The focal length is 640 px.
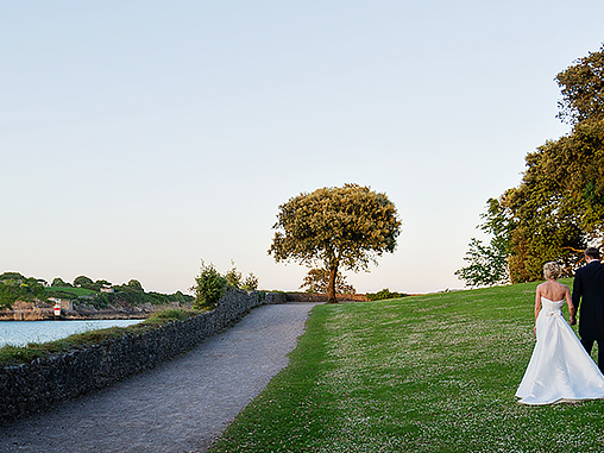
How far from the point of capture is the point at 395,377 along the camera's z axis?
17065 millimetres

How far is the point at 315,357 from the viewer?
23.5 metres

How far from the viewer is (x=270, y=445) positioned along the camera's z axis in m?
11.3

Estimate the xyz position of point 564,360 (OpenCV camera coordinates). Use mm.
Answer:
(4698, 2511, 12454)

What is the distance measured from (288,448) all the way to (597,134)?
35.4 metres

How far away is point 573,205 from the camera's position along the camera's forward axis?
44279 millimetres

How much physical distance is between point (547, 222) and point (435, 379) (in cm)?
3557

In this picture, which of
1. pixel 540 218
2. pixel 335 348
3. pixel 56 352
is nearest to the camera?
pixel 56 352

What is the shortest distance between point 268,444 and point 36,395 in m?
6.65

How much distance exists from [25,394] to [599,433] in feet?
38.0

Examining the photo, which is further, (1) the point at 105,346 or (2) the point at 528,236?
(2) the point at 528,236

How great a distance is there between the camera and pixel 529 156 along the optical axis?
5071 centimetres

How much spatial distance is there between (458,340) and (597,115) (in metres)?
27.4

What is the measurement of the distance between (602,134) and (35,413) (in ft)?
119

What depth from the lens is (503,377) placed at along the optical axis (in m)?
14.9

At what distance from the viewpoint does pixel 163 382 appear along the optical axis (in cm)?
1960

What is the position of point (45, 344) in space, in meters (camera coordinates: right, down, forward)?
(-7.11, 3.28, 16.69)

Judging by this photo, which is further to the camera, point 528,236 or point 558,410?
point 528,236

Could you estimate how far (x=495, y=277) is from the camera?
68.8 metres

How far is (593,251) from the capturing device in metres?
13.4

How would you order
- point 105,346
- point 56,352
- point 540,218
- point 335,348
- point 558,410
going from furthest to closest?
point 540,218, point 335,348, point 105,346, point 56,352, point 558,410

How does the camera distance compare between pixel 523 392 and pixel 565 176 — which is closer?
pixel 523 392

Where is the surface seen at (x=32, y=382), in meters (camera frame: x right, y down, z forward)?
(-6.50, 3.77, 14.45)
